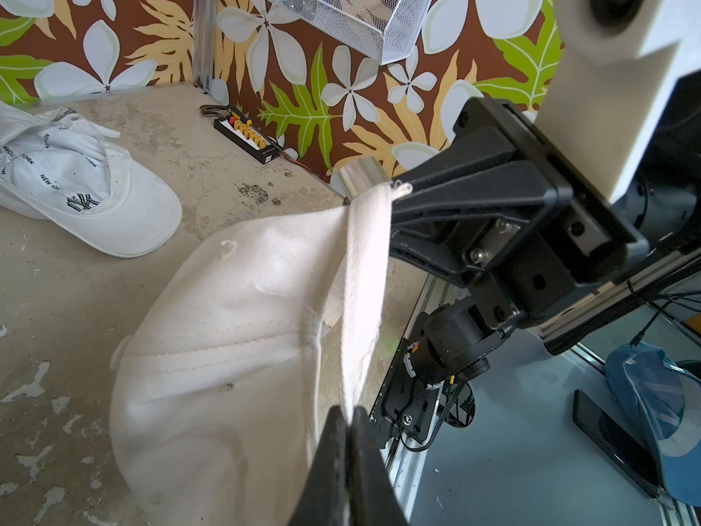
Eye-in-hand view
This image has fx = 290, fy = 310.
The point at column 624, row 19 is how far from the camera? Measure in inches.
3.2
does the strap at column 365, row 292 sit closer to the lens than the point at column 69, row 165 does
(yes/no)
yes
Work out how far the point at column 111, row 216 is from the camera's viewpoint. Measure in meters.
0.410
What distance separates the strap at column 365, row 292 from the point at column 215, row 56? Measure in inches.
34.4
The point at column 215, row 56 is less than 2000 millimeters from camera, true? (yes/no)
yes
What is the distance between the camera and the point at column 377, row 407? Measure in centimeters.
41.3
